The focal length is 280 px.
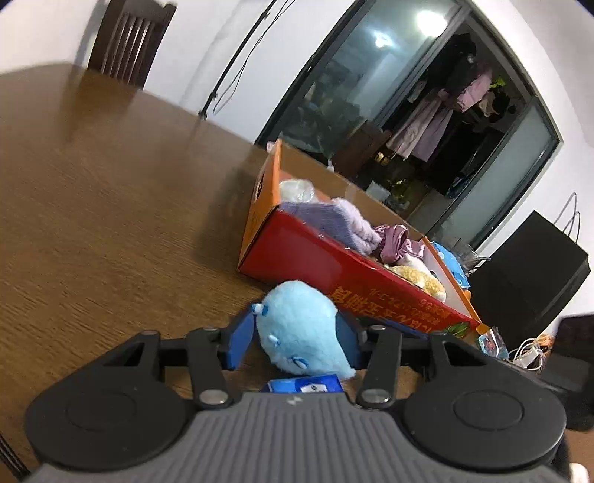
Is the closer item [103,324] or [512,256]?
[103,324]

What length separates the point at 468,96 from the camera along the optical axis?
1.945m

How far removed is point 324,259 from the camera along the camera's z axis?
0.229m

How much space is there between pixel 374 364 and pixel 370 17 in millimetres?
2106

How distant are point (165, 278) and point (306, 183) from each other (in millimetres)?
194

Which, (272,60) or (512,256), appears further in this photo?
(272,60)

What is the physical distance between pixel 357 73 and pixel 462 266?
1.617 m

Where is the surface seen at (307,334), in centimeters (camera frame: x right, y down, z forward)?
(0.8, 5.7, 17.8)

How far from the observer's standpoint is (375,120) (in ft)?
5.867

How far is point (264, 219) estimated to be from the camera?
214 millimetres

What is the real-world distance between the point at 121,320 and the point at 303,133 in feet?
6.494

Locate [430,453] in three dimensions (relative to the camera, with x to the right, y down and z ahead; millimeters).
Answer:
(27, 41, 39)

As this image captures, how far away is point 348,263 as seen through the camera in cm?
23.3

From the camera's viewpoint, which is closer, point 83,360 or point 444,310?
point 83,360

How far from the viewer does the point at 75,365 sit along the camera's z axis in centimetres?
10.4

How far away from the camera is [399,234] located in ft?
1.348

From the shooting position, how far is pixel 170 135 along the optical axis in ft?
1.198

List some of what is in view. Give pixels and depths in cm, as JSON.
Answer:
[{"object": "red cardboard box", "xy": [334, 268], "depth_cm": 23.5}, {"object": "black bag", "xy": [527, 275], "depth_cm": 50.4}, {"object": "blue tissue pack", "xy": [304, 385], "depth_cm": 15.6}, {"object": "light blue plush toy", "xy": [301, 331], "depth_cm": 17.7}]
